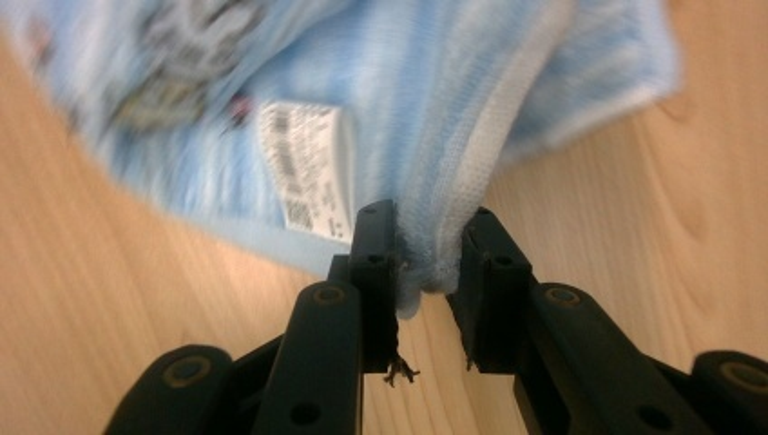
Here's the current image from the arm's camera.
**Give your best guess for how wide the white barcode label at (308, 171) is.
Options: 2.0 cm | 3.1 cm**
3.1 cm

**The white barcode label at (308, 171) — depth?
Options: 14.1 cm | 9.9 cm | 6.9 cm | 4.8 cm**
14.1 cm

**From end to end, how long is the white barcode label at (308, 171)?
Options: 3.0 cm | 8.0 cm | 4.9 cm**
4.9 cm

